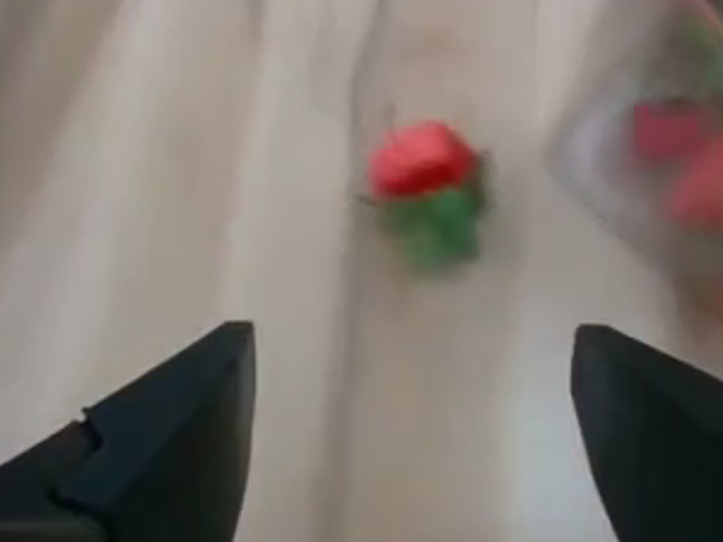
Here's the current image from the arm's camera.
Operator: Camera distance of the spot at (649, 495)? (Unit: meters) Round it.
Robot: around 0.09 meters
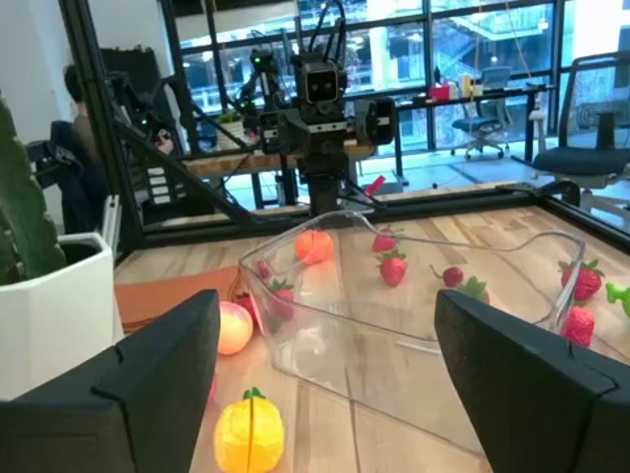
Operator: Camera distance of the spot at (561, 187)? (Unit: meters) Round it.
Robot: around 0.74 meters
